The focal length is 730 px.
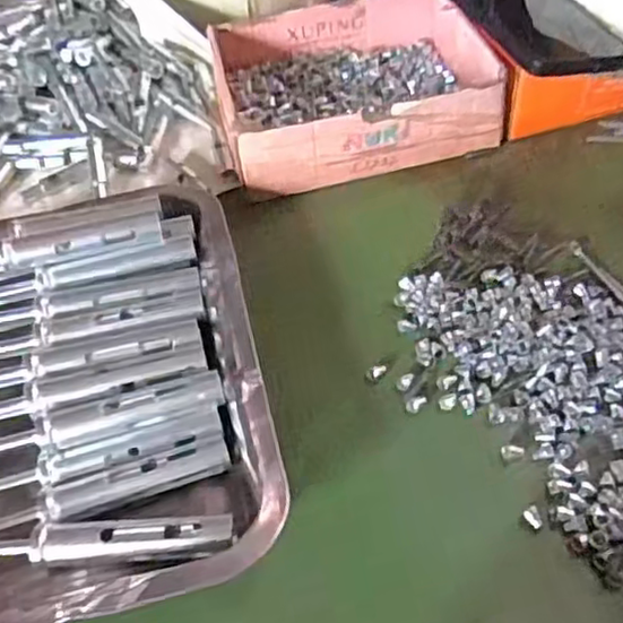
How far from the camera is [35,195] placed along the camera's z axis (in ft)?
1.618

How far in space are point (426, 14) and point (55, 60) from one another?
277 millimetres

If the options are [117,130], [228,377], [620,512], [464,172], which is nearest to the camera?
[620,512]

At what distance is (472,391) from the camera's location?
36.8 centimetres

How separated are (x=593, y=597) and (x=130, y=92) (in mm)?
444

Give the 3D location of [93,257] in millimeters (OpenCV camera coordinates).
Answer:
(-120, -30, 406)

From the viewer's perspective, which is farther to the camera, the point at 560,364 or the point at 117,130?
the point at 117,130

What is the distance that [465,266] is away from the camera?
41.6 cm

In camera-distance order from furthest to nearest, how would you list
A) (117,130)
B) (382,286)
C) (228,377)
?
1. (117,130)
2. (382,286)
3. (228,377)

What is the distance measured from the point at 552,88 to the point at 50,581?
39.6cm

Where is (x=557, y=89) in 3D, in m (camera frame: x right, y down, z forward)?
(0.155, -0.139, 0.461)

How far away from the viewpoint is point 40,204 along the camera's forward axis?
495 mm

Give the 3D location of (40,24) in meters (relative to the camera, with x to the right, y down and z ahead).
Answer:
(-0.213, -0.225, 0.584)

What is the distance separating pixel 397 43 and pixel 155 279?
0.890ft

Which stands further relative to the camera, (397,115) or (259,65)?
(259,65)

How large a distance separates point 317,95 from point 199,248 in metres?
0.166

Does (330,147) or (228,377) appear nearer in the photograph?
(228,377)

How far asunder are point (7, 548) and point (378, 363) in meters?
0.196

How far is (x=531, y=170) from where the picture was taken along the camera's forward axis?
469mm

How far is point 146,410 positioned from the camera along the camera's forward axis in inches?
13.83

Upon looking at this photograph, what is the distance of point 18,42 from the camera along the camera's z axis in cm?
58.1

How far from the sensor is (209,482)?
347 millimetres

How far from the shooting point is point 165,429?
0.353 metres
